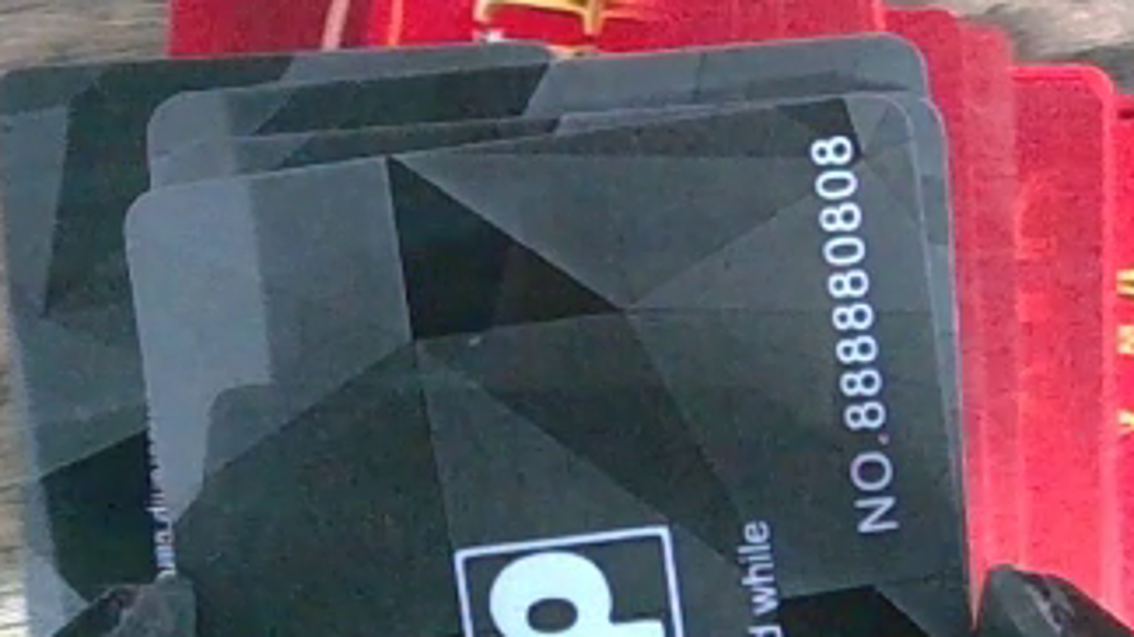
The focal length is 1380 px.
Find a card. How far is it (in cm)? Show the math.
Location: (565, 561)
Edges: (203, 624), (954, 534)
Span in pixels = sqrt((954 - 203)^2 + (624 - 534)^2) = 756 px
Actual span: about 5.1 cm
Distance from the camera = focal length * actual span / span in pixels = 1380 * 5.1 / 756 = 9.3 cm
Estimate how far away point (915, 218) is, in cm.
9.2
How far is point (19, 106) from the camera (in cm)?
12.4
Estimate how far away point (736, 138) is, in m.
0.092
